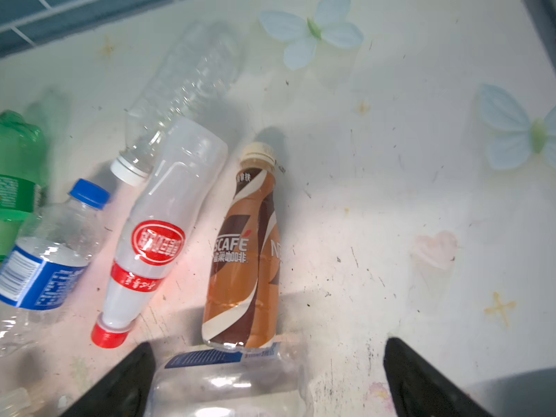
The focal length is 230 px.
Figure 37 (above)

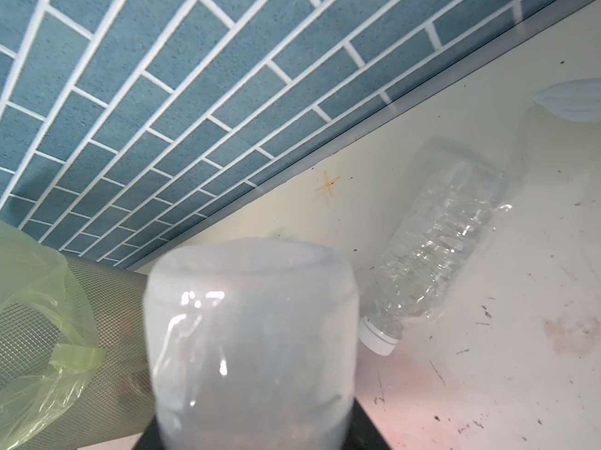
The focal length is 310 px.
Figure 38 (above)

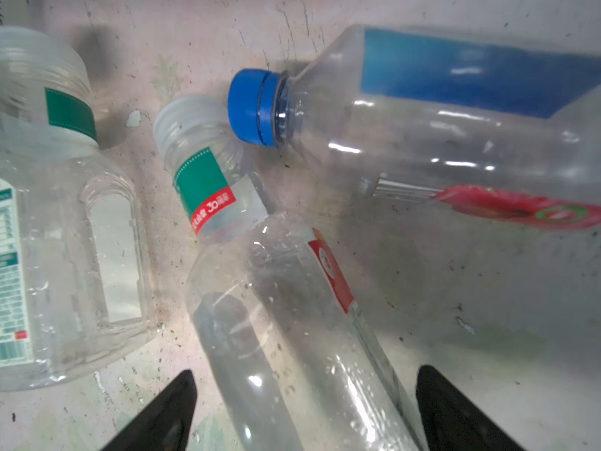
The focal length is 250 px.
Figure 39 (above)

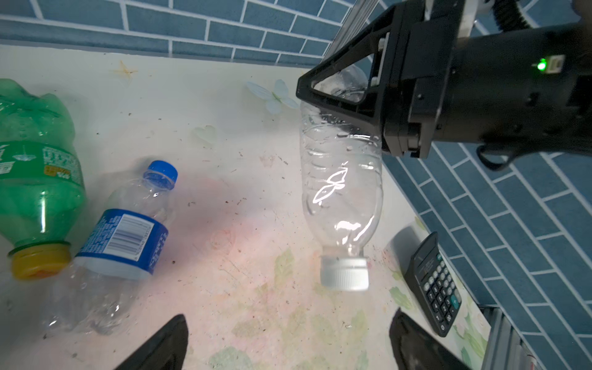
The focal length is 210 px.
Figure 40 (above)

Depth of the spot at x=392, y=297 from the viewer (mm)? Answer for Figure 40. 357
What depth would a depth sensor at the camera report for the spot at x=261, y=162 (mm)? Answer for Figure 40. 347
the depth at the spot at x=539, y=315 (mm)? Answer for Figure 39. 125
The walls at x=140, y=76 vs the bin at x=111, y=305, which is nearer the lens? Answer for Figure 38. walls
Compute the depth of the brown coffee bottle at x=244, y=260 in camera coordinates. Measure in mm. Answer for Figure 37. 176
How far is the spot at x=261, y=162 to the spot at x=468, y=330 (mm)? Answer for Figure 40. 505
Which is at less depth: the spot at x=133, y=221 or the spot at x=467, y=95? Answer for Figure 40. spot at x=467, y=95
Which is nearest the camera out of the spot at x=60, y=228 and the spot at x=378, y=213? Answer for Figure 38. spot at x=378, y=213
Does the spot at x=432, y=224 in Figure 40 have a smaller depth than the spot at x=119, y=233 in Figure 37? Nope.
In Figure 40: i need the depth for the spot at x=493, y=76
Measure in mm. 106
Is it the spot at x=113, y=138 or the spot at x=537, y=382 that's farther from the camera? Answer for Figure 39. spot at x=113, y=138
